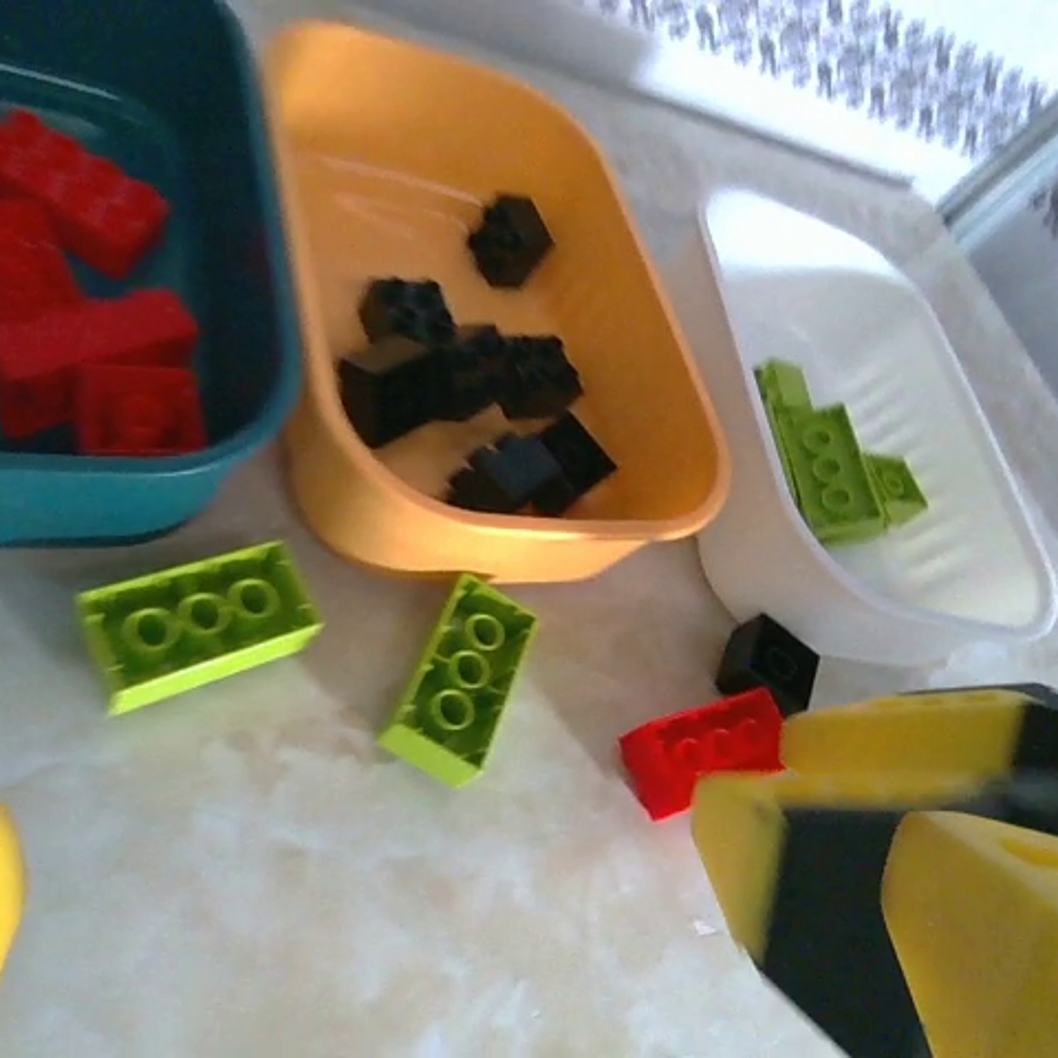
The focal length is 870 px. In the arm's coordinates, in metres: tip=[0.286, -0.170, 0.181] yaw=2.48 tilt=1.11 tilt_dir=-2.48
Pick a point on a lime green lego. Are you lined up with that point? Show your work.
Lime green lego: at (179, 629)
Where the gripper would land if it went straight down: (154, 1005)
Offset right in the image ≈ -0.015 m (measured in the arm's xy plane; from this camera angle, the point appears right of the landing spot)
Offset up in the image ≈ 0.095 m
Image right, in the arm's axes = (cos(yaw), sin(yaw)) = (cos(2.48), sin(2.48)) = (-0.789, 0.614)
Image up, in the arm's axes = (-sin(yaw), cos(yaw)) = (-0.614, -0.789)
Move = offset right * image right + offset up * image up = -0.015 * (-0.789, 0.614) + 0.095 * (-0.614, -0.789) = (-0.046, -0.084) m
New position = tip + move = (0.286, -0.170) + (-0.046, -0.084) = (0.240, -0.254) m
Length of the move = sqrt((-0.046)^2 + (-0.084)^2) = 0.096 m
Lined up (within 0.02 m)? 0.096 >= 0.02, so no
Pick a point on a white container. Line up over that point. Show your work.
White container: at (962, 574)
Where the gripper would land if it went straight down: (154, 1005)
Offset right in the image ≈ 0.339 m
Offset up in the image ≈ 0.198 m
Image right, in the arm's axes = (cos(yaw), sin(yaw)) = (cos(2.48), sin(2.48)) = (-0.789, 0.614)
Image up, in the arm's axes = (-sin(yaw), cos(yaw)) = (-0.614, -0.789)
Move = offset right * image right + offset up * image up = 0.339 * (-0.789, 0.614) + 0.198 * (-0.614, -0.789) = (-0.389, 0.052) m
New position = tip + move = (0.286, -0.170) + (-0.389, 0.052) = (-0.103, -0.118) m
Length of the move = sqrt((-0.389)^2 + 0.052^2) = 0.392 m
Already lined up (within 0.02 m)? 0.392 >= 0.02, so no
